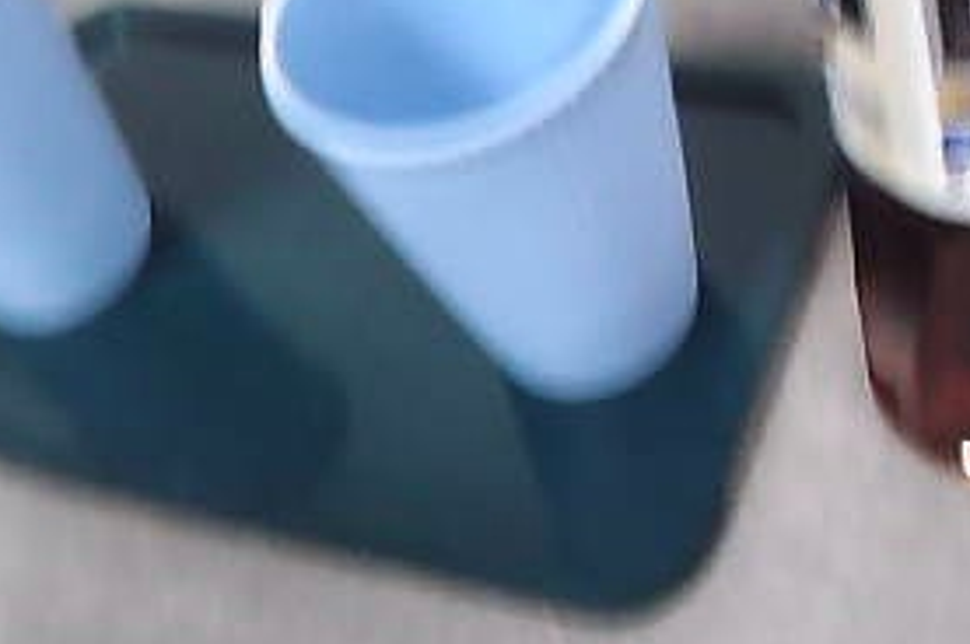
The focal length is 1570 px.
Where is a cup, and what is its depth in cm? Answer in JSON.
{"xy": [460, 22], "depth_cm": 36.9}
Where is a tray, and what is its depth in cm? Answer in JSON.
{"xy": [281, 386], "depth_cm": 41.4}
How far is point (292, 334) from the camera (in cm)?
42.3
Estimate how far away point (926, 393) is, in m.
0.326
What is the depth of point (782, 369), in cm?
38.2
